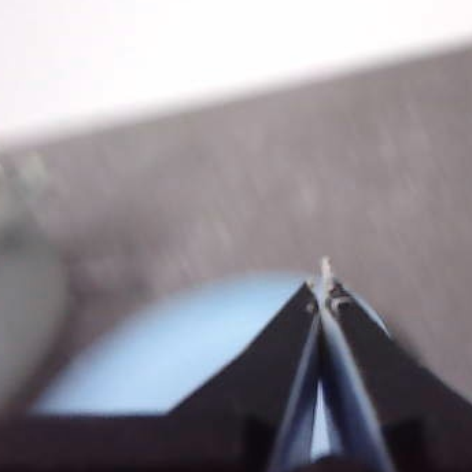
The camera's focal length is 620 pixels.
Is the plate near <176, 350> on the gripper's right or left side? It's left for the plate near <176, 350>.
What's the distance to the plate near <176, 350> from the camera position, in meters? I'd estimate 0.369 m.
